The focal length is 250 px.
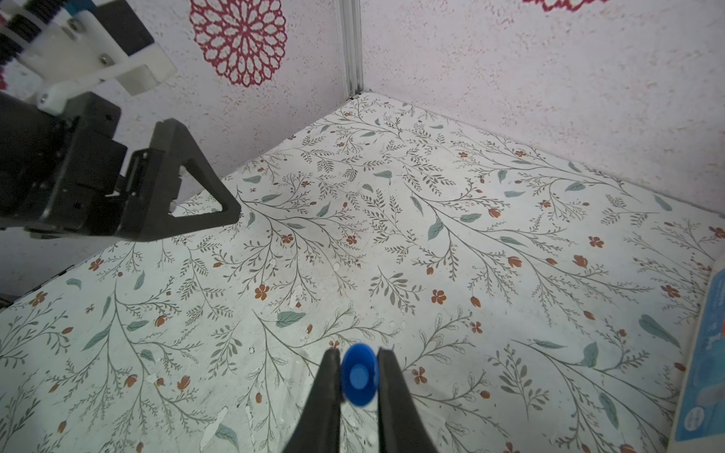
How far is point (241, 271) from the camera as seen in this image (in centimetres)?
32.5

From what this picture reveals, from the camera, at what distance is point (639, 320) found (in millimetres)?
254

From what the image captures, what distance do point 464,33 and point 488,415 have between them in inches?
20.57

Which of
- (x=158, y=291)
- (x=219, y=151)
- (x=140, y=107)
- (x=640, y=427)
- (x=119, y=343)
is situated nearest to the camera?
(x=640, y=427)

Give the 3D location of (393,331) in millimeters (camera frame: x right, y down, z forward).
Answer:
(35, 109, 266)

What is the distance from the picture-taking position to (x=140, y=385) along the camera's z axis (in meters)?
0.25

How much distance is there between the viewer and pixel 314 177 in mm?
429

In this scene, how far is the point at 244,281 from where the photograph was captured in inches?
12.40

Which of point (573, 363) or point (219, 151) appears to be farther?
point (219, 151)

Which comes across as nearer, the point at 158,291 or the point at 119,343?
the point at 119,343

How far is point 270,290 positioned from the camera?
0.30 meters

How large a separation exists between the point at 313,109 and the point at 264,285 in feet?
1.50

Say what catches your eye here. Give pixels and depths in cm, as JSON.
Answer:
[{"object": "tube", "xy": [359, 378], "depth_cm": 8.4}]

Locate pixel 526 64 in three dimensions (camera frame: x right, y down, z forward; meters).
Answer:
(0.270, -0.237, 0.410)

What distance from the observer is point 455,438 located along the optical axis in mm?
209

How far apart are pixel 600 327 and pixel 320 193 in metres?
0.37

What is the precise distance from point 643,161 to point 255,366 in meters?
0.59

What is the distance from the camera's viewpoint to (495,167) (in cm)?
41.1
